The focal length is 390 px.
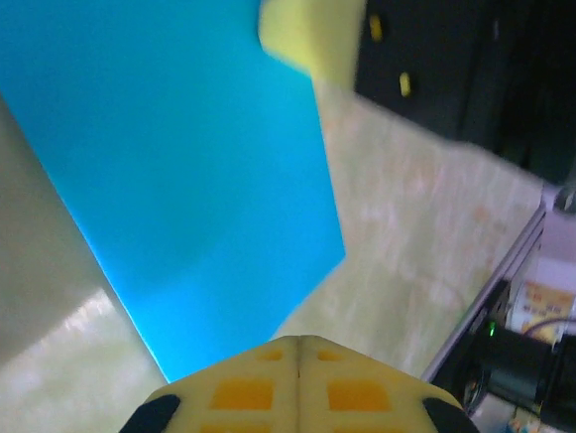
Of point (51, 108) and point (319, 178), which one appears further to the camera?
point (319, 178)

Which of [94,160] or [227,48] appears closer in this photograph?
[94,160]

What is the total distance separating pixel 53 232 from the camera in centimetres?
9.3

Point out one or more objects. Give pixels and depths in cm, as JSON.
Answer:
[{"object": "paper", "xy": [176, 171], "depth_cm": 11.4}]

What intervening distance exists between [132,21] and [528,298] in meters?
0.593

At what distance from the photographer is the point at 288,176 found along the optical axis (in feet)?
0.489

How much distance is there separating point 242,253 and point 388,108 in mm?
69

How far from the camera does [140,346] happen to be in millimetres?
117

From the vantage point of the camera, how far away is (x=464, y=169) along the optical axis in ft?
0.968

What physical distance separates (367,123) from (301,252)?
0.070 meters

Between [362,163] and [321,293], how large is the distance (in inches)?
2.54

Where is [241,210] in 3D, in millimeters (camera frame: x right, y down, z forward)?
(-16, -2, 134)

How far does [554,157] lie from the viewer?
0.306ft

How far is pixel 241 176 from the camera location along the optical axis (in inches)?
5.19

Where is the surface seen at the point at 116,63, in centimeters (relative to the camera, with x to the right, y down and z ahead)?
(-4.2, -3.8, 9.6)

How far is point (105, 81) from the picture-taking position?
0.095 meters

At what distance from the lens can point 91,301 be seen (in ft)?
0.339

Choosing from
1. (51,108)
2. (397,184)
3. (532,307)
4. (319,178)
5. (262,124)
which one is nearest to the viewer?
(51,108)
